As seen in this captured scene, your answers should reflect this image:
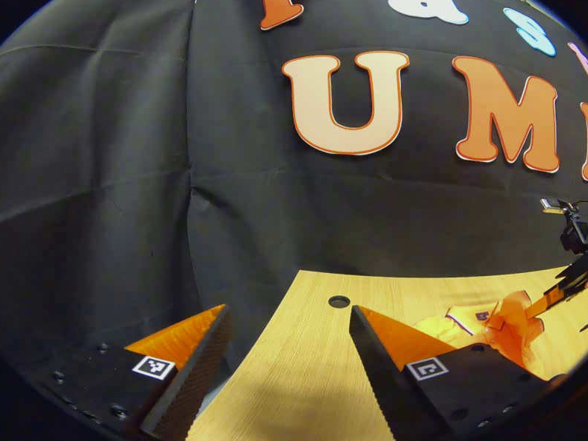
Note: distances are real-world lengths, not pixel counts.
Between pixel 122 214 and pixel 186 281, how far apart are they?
0.304m

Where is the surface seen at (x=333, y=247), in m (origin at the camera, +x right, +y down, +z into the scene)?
(0.121, 0.094, 0.707)

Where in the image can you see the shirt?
(498, 325)

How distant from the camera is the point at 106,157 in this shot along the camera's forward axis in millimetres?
378

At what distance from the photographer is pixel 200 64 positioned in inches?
19.88

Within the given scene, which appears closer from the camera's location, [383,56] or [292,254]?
[383,56]

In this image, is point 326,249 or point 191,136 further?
point 326,249

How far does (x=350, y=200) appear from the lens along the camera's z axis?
0.635m

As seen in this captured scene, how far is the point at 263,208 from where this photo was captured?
2.212ft

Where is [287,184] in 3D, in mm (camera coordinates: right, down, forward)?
(-19, -116, 668)

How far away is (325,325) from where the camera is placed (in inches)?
19.54

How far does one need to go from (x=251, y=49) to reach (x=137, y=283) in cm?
79.5

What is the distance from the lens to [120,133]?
396mm

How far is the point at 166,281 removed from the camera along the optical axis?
548 millimetres

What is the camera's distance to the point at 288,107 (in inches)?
23.10

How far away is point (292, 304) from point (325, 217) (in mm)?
292

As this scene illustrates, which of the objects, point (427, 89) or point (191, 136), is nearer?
point (427, 89)

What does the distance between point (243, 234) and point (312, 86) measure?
513mm
